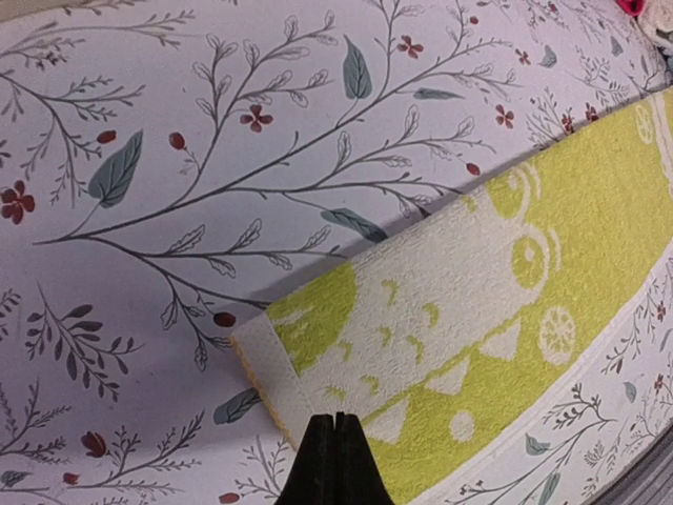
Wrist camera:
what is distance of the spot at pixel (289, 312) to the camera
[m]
0.132 m
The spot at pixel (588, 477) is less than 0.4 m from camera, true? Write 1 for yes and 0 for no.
1
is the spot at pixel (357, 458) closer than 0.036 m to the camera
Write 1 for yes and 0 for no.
0
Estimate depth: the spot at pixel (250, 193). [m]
0.133 m
